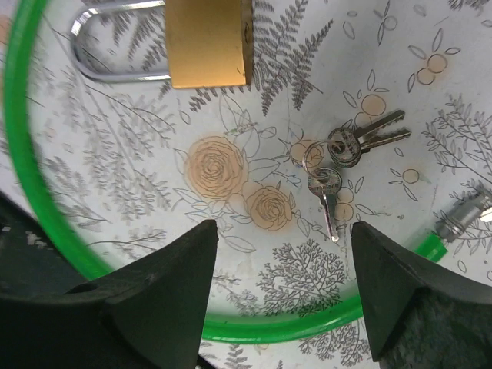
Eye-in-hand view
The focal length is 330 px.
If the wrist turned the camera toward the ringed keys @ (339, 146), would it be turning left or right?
right
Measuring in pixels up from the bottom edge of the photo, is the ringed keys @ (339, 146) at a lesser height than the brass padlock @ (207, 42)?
yes
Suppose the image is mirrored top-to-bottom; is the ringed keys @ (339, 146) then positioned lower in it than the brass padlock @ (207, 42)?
no
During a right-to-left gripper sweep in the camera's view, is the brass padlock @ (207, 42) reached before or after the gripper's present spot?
after
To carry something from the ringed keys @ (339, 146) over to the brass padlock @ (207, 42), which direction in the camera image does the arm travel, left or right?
left
